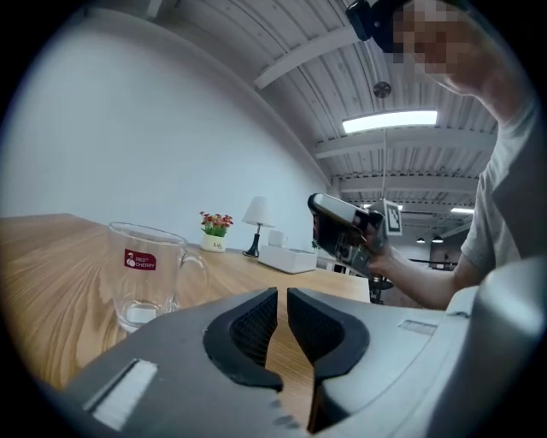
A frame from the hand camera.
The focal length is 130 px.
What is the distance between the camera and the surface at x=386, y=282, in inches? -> 58.8 in.
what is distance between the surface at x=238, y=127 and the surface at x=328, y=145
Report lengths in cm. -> It's about 174.0 cm.
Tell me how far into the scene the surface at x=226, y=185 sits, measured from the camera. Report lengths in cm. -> Depth: 126.8 cm.
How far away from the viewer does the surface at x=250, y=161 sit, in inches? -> 57.4 in.
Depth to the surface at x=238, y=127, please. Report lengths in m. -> It's about 1.282 m away.
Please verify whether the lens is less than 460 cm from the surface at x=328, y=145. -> yep
